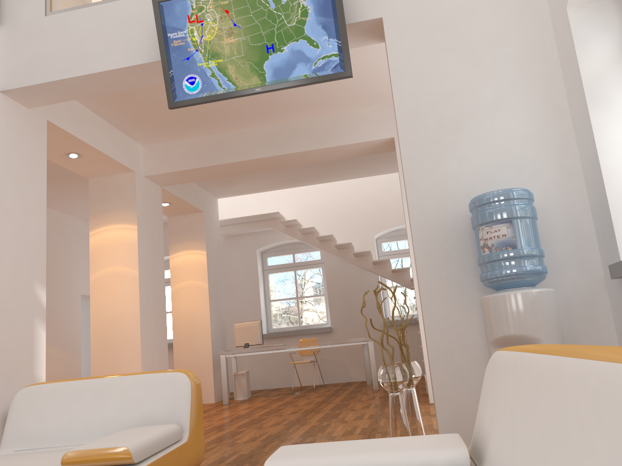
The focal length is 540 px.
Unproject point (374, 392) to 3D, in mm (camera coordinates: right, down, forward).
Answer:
(874, 2196, 7418)

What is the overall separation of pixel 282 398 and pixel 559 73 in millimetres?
5783

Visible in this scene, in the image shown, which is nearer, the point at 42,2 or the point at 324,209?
the point at 42,2

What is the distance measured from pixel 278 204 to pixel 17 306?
6.58 meters

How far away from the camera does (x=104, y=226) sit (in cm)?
654

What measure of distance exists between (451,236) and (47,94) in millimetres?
3514

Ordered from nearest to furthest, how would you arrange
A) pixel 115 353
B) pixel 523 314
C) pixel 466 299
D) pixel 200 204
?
pixel 523 314, pixel 466 299, pixel 115 353, pixel 200 204

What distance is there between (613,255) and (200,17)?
10.5 feet

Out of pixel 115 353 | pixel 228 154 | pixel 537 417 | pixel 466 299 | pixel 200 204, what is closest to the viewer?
pixel 537 417

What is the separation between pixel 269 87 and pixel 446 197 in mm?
1490

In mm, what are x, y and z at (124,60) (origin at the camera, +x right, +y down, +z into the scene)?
(-1475, -1360, 4254)

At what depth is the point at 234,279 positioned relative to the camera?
34.3 feet

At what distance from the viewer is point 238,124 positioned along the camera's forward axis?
21.2 feet

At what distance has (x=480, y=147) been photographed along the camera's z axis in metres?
3.61

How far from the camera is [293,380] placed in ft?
32.4

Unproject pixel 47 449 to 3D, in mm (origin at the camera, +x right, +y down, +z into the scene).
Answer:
(-1202, 992, 2460)

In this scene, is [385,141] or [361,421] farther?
[385,141]

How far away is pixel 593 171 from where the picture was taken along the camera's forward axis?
3276 mm

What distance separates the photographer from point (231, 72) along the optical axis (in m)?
3.94

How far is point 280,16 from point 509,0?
160 cm

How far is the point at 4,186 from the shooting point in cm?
434

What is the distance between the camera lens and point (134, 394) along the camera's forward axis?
8.40 feet

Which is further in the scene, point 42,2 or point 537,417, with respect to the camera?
point 42,2
